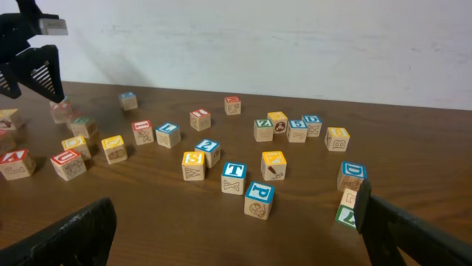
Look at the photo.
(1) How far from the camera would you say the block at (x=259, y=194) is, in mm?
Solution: Approx. 281 mm
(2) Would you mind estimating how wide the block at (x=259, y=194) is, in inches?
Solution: Approx. 1.2 in
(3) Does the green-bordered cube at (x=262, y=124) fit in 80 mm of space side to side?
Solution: Yep
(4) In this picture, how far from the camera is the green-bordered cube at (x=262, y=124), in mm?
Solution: Approx. 422 mm
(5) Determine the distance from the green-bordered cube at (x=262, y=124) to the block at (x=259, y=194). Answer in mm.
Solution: Approx. 166 mm
